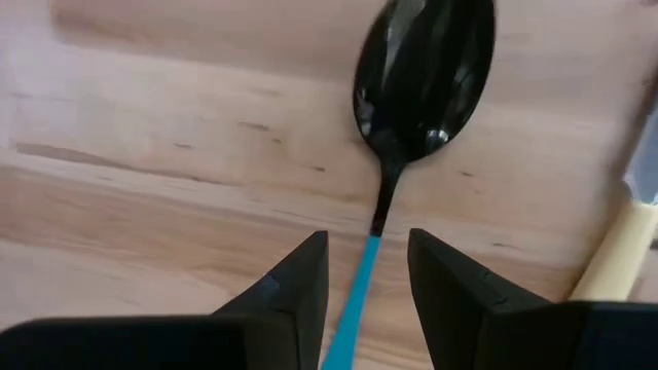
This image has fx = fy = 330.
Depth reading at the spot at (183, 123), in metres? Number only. 0.134
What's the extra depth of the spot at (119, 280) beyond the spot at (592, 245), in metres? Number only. 0.024
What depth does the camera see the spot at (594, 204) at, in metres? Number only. 0.128
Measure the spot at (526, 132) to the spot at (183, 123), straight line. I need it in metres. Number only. 0.133
